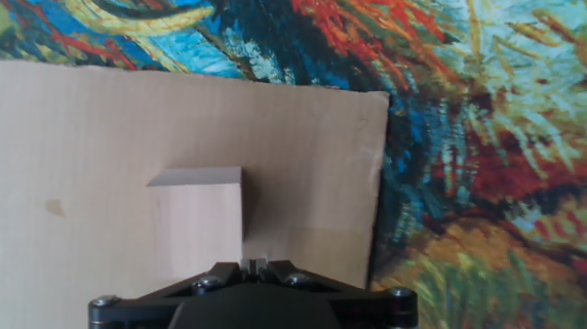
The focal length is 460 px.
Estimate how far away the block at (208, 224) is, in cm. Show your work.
True size ≈ 5.7 cm
Edge pixels: (150, 226), (241, 223)
Apparent size = √((241 − 150)² + (226 − 223)²) = 91 px
Depth = focal length × true size / apparent size = 460 × 5.7 / 91 = 28.8 cm
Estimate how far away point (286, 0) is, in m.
0.334
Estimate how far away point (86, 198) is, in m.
0.346
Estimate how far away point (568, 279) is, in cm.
37.6
